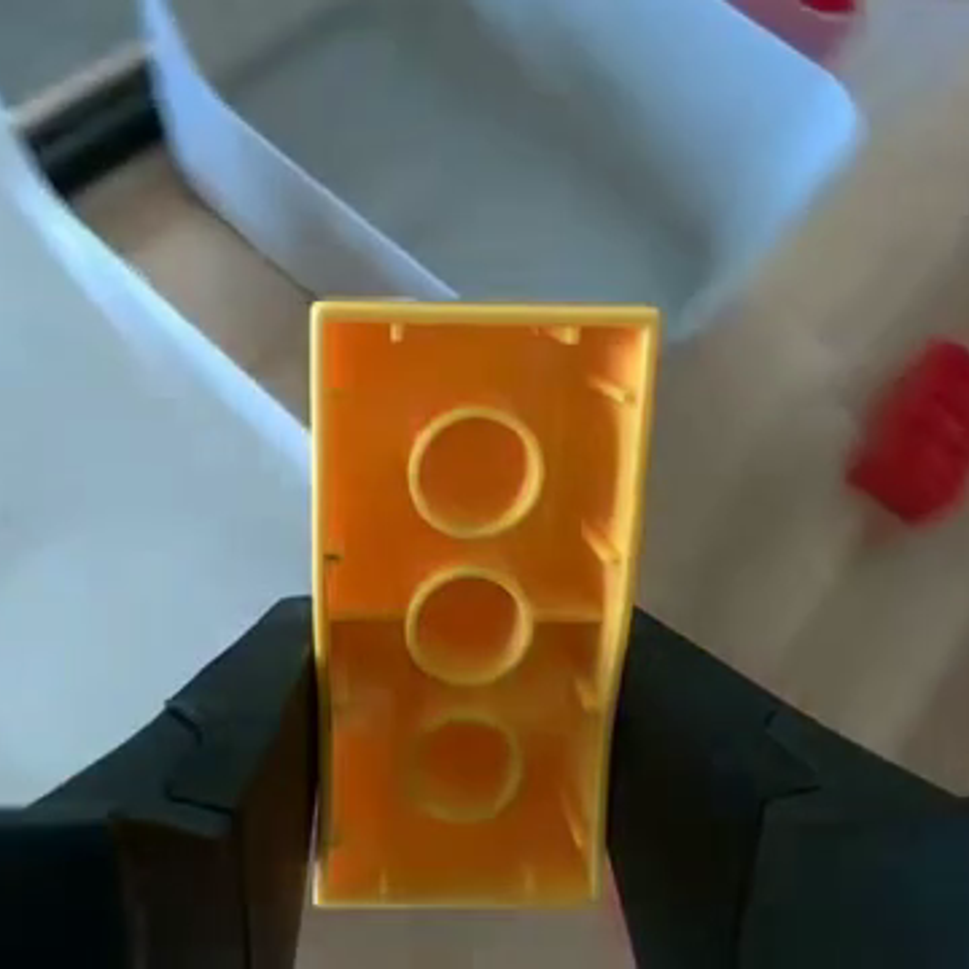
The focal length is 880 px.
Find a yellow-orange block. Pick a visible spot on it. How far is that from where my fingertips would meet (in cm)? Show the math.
Where the fingertips would meet: pixel (453, 645), depth ≈ 11.0 cm
Yellow-orange block: pixel (480, 566), depth ≈ 8.4 cm
Ahead = object depth - fingertip depth = 8.4 - 11.0 = -2.6 cm
Right of the fingertips ≈ 0.0 cm
Down from the fingertips ≈ -1.2 cm
Total distance = sqrt(ahead^2 + right^2 + down^2) = sqrt((-2.6)^2 + 0.0^2 + (-1.2)^2) = 2.9 cm
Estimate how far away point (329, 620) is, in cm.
8.7
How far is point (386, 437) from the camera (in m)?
0.084
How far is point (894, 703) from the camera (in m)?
0.271
